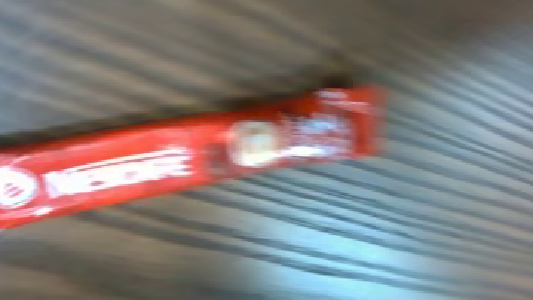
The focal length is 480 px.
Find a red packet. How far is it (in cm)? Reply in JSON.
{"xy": [8, 187], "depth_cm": 15.9}
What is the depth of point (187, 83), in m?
0.170
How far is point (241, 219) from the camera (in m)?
0.207
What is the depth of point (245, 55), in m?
0.172
